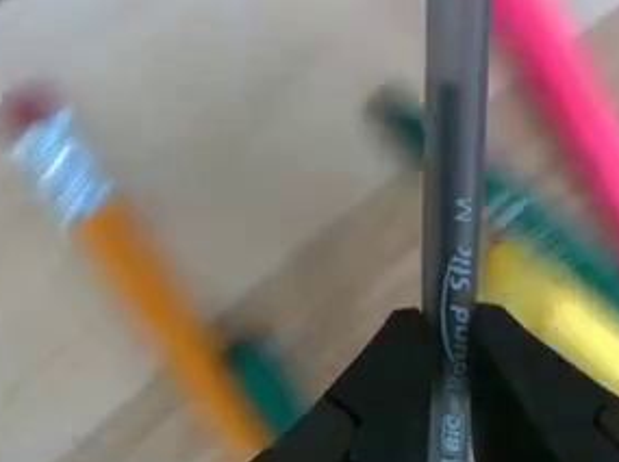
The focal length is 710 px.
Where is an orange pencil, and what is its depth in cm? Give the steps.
Pixel: (53, 157)
Endpoints: (110, 288), (162, 253)
Apparent size = √((162 - 110)² + (288 - 253)²) = 63 px
Physical size ≈ 1.0 cm
Depth = focal length × physical size / apparent size = 710 × 1.0 / 63 = 11.3 cm
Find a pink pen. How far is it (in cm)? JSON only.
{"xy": [561, 77], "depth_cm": 12.6}
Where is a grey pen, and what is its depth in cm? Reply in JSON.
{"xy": [450, 48], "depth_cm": 9.2}
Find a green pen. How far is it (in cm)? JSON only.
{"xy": [522, 217], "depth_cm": 13.3}
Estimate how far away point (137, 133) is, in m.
0.113
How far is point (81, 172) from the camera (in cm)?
11.1
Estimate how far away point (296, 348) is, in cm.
12.9
